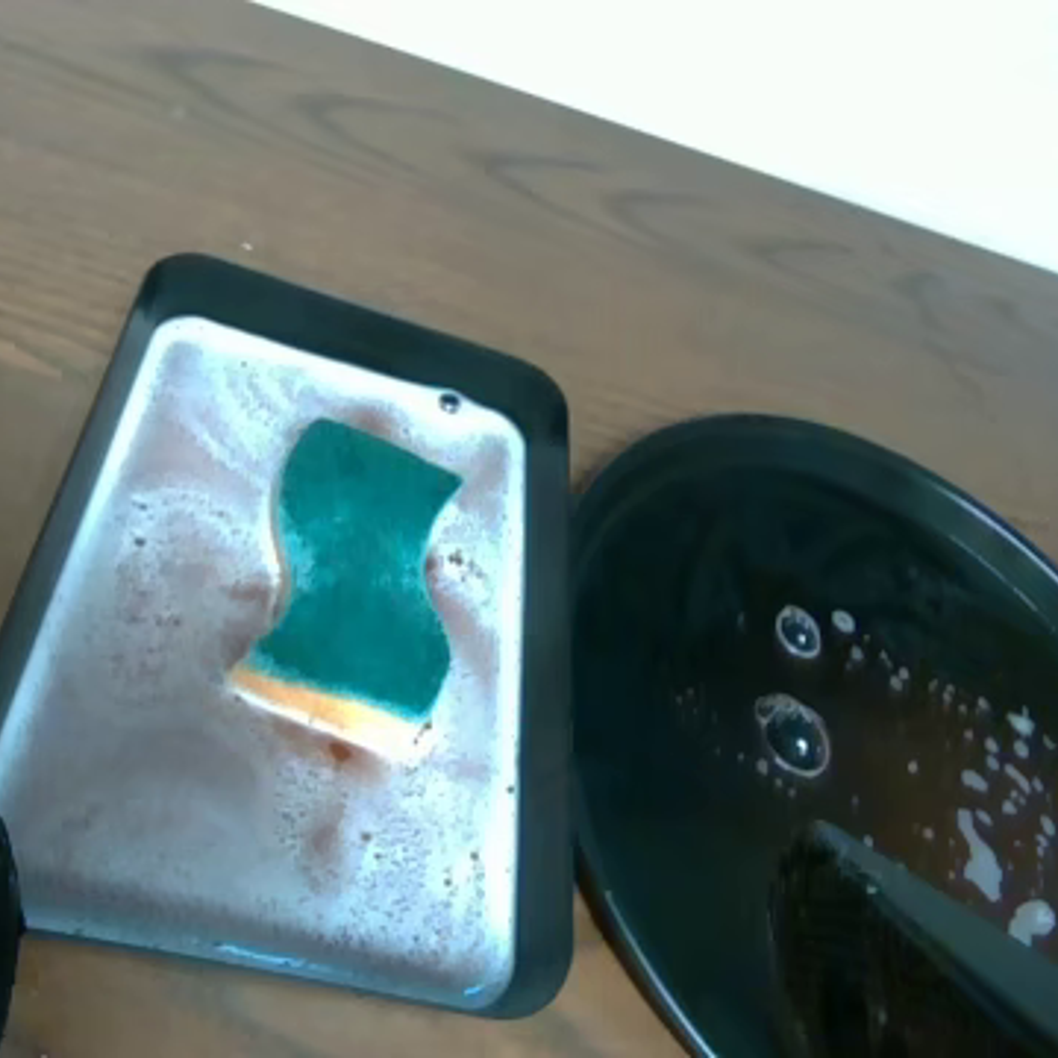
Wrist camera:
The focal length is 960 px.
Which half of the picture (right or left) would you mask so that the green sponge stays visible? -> Right
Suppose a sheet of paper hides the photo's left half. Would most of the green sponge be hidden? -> Yes
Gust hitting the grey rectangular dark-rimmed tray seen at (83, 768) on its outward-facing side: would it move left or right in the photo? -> Right
